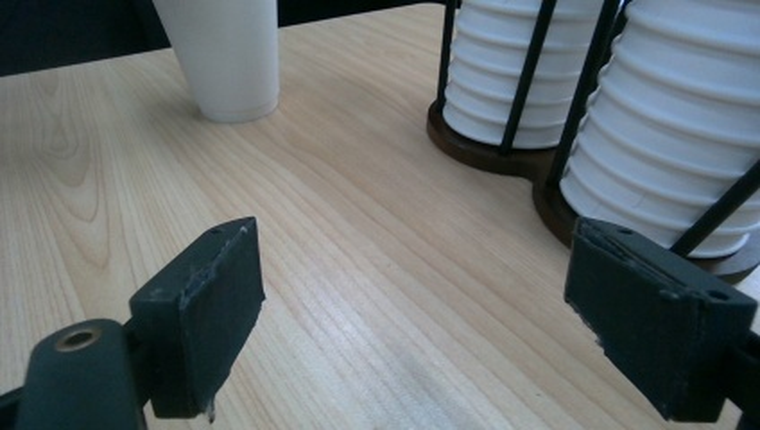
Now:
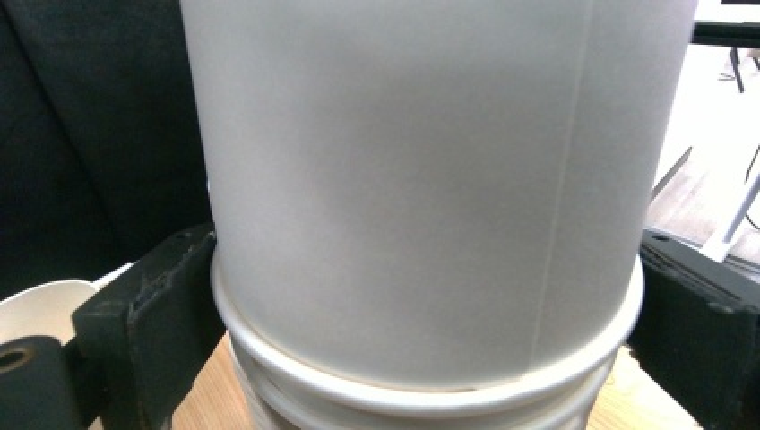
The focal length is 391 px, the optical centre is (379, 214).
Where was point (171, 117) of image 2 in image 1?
out of view
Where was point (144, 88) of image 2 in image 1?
out of view
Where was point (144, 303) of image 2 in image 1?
on the gripper
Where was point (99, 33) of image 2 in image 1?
out of view
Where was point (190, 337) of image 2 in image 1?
on the gripper
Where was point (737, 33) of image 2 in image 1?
out of view
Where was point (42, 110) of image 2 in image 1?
out of view
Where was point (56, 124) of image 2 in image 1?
out of view
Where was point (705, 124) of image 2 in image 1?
out of view
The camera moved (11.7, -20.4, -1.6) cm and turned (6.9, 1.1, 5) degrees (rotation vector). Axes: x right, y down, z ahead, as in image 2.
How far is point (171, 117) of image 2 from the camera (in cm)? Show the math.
Match in image 1: out of view, so can't triangulate
Estimated depth: about 108.1 cm
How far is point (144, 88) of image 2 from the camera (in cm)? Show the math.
Match in image 1: out of view, so can't triangulate
Estimated depth: about 101.6 cm
